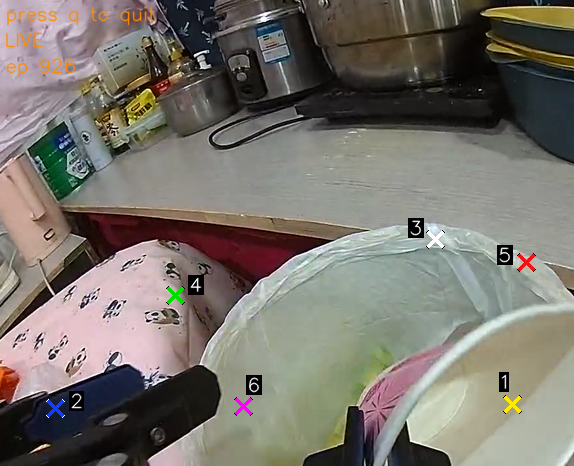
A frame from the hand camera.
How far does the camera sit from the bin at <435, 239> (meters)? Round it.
roughly 0.26 m

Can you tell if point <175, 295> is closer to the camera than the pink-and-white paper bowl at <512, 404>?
no

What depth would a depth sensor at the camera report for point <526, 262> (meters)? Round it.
roughly 0.21 m

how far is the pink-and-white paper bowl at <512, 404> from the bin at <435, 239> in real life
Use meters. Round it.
roughly 0.15 m

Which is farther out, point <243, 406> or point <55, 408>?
point <243, 406>

